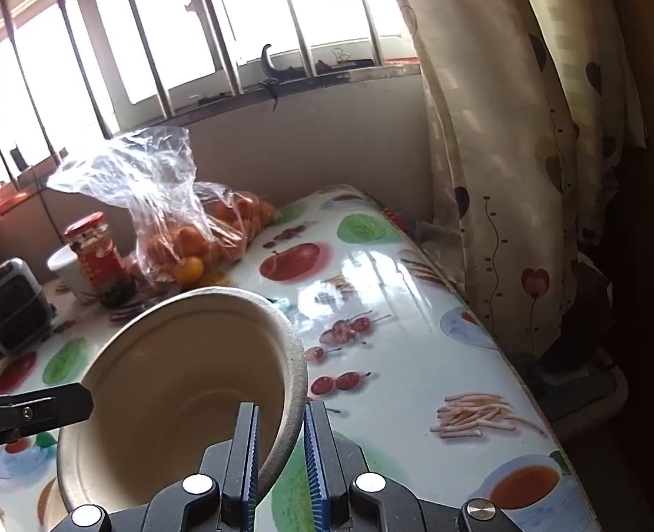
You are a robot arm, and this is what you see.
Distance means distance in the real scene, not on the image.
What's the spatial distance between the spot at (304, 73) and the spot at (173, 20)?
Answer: 31.2cm
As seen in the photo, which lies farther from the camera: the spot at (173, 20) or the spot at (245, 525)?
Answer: the spot at (173, 20)
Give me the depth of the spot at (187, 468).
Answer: 15.0cm
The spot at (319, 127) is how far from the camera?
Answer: 65.6cm
